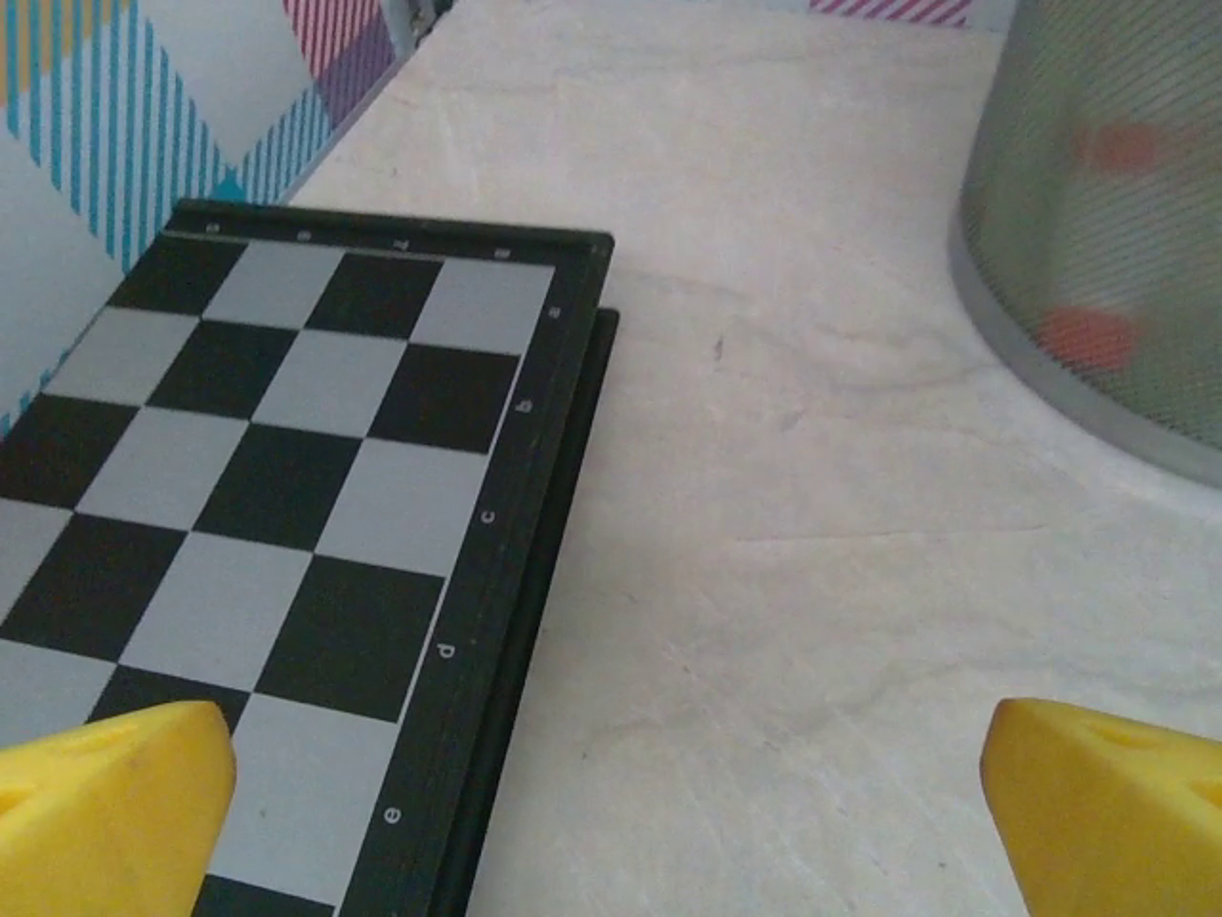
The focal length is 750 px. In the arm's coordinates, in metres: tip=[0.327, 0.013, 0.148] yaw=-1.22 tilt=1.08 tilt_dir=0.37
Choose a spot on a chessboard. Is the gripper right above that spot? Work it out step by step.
Chessboard: pixel (287, 478)
Spot straight below the gripper: (623, 876)
Error right in the picture: about -0.097 m
Error up in the picture: about 0.102 m
Picture right, in the arm's axes = (cos(yaw), sin(yaw)) = (cos(-1.22), sin(-1.22)) = (0.344, -0.939)
Picture up, in the arm's axes = (-sin(yaw), cos(yaw)) = (0.939, 0.344)
Move = error right * picture right + error up * picture up = -0.097 * (0.344, -0.939) + 0.102 * (0.939, 0.344) = (0.062, 0.126) m
Target = tip + move = (0.327, 0.013) + (0.062, 0.126) = (0.389, 0.139) m
Distance to move = sqrt(0.062^2 + 0.126^2) = 0.140 m
Lined up (within 0.02 m)? 0.140 >= 0.02, so no
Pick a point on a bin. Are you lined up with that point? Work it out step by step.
Bin: pixel (1108, 249)
Spot straight below the gripper: (623, 876)
Error right in the picture: about 0.146 m
Error up in the picture: about 0.149 m
Picture right, in the arm's axes = (cos(yaw), sin(yaw)) = (cos(-1.22), sin(-1.22)) = (0.344, -0.939)
Picture up, in the arm's axes = (-sin(yaw), cos(yaw)) = (0.939, 0.344)
Move = error right * picture right + error up * picture up = 0.146 * (0.344, -0.939) + 0.149 * (0.939, 0.344) = (0.190, -0.086) m
Target = tip + move = (0.327, 0.013) + (0.190, -0.086) = (0.517, -0.073) m
Distance to move = sqrt(0.190^2 + (-0.086)^2) = 0.209 m
Lined up (within 0.02 m)? 0.209 >= 0.02, so no
